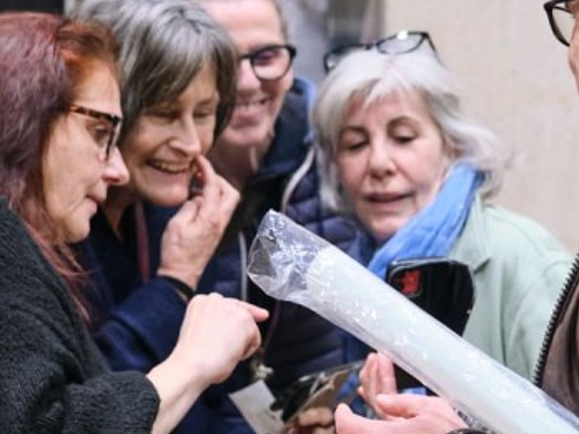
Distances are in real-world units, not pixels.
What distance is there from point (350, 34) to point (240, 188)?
38.4 inches

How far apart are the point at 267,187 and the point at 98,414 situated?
4.02ft

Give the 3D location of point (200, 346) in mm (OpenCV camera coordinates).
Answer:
(-126, 185, 2499)

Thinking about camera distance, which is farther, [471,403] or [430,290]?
[430,290]

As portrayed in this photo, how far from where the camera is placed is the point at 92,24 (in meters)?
2.66

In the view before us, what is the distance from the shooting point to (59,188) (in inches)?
95.4

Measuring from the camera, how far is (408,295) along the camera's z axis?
9.34 ft

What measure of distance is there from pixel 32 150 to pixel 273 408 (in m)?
0.89

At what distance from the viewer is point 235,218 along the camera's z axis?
3.27 m

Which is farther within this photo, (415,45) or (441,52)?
(441,52)

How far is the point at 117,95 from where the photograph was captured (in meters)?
2.57

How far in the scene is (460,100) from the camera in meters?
3.28

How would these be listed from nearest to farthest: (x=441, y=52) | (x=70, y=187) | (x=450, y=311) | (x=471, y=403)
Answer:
(x=471, y=403), (x=70, y=187), (x=450, y=311), (x=441, y=52)

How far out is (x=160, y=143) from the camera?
301 cm

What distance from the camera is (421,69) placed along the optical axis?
3271mm

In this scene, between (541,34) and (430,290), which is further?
(541,34)

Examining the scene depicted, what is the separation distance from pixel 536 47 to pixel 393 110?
2.57ft

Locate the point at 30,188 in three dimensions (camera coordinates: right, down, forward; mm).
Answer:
(-349, -39, 2377)

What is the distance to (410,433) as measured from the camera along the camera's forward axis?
1.93 m

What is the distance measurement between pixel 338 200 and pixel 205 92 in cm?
43

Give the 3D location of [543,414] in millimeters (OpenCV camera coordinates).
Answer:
(273, 213, 1858)

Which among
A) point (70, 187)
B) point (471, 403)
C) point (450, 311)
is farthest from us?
point (450, 311)

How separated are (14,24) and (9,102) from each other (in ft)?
0.54
